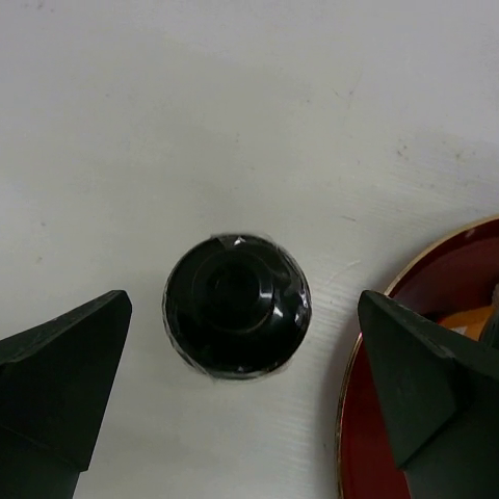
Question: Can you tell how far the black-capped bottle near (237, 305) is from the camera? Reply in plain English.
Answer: About 12.0 centimetres from the camera.

